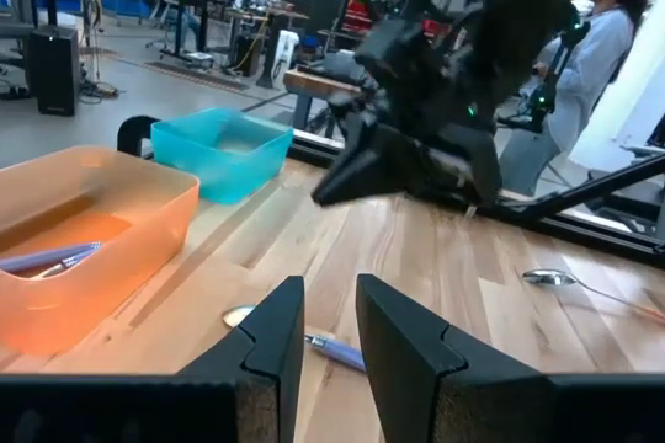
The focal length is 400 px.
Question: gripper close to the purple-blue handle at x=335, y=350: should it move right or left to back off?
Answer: left

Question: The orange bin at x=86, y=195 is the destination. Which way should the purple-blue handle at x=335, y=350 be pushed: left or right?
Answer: left

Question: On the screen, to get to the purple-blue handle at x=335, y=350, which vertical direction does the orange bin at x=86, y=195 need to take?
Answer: down

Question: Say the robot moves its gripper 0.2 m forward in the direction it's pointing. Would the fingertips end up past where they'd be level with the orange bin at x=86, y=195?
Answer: no

